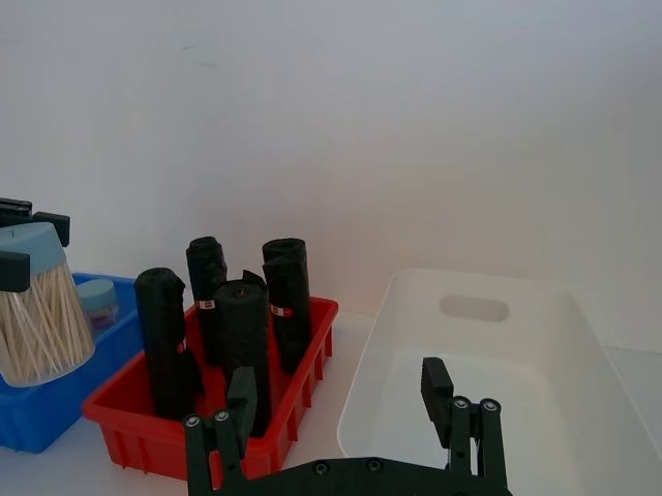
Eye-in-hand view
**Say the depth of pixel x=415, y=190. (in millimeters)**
523 mm, roughly.

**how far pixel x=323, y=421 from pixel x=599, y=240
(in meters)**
It's about 0.38 m.

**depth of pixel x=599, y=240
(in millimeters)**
I'd say 479 mm.

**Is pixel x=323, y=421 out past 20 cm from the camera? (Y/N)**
Y

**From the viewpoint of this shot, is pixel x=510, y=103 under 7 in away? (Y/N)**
N

